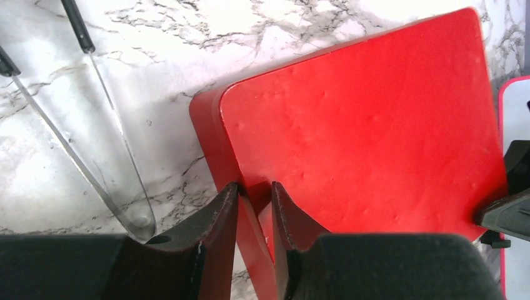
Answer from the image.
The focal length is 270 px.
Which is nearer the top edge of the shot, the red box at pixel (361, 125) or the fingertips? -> the red box at pixel (361, 125)
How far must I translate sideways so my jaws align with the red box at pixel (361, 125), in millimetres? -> right by 71 millimetres
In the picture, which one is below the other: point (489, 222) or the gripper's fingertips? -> point (489, 222)
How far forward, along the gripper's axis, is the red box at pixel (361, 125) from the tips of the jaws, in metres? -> about 0.049 metres
